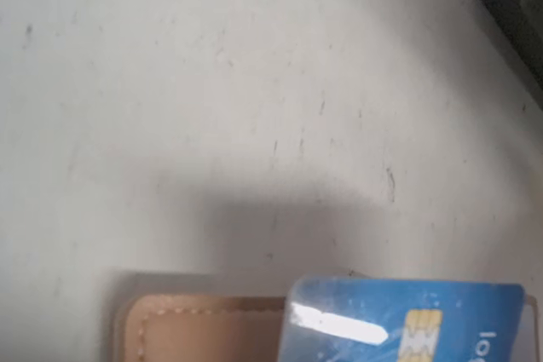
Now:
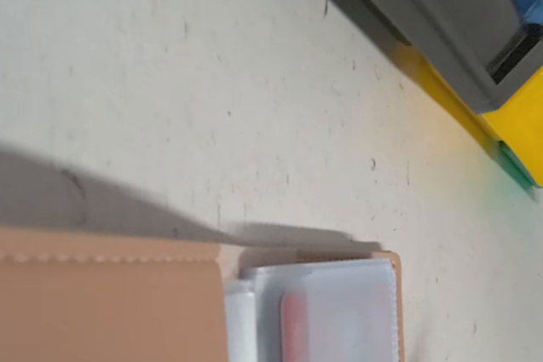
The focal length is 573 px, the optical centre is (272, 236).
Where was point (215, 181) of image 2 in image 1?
[452, 182]
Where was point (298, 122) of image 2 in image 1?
[501, 163]
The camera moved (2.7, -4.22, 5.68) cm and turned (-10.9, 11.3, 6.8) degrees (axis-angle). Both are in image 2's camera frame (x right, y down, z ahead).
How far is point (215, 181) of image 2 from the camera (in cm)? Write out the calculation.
In image 1: (452, 182)
Lens distortion: small
With the camera's turn undone = (452, 182) rotated by (10.9, -11.3, -6.8) degrees = (324, 58)
Shift in y = 58 - 181 = -123 px
Pixels from centre = 58 - 236 = -178 px
Depth = (focal length * move down - pixels from centre * move ahead) / shift = (573 * (-4.22) - (-178) * 5.68) / (-123) = (-2418.06 - (-1011.04)) / (-123) = -1407.02 / (-123) = 11.4 cm
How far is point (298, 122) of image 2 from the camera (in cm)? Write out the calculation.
In image 1: (501, 163)
Lens distortion: small, but non-square pixels can throw off triangulation
Depth by eye ~ 14.4 cm
